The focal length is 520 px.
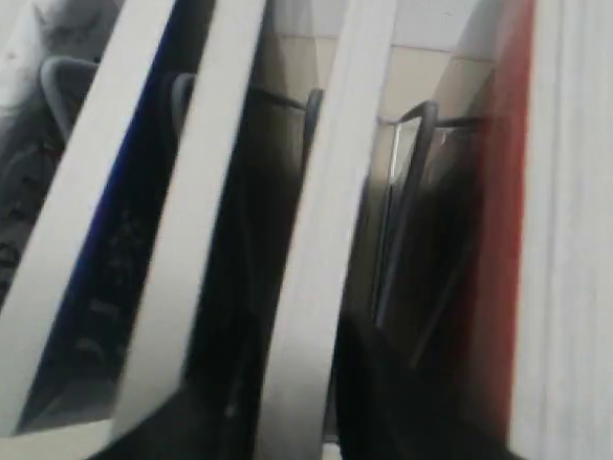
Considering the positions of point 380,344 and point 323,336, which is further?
point 380,344

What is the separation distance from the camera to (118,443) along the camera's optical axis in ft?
0.221

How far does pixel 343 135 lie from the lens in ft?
0.284

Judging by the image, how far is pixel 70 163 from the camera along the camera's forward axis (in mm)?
88

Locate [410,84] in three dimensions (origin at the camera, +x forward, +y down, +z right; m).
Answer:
(0.343, -0.097, 0.069)

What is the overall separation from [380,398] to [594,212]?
4.4 cm

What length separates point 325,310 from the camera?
8.0 centimetres

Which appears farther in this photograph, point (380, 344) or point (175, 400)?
point (380, 344)

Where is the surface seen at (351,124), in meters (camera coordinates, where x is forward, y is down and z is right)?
(0.087, -0.018, 0.008)

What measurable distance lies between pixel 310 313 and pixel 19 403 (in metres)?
0.046

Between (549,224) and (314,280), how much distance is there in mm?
37

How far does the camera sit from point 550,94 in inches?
3.41

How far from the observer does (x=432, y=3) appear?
0.303m

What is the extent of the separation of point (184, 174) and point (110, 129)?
0.66 inches

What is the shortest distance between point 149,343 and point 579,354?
63mm

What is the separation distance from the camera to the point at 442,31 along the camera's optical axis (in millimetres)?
324

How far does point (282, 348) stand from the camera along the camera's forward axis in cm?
7.9

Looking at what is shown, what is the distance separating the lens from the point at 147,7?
0.098 m

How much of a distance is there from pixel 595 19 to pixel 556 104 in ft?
0.057

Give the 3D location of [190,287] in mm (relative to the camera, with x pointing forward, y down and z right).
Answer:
(83, 9, -19)
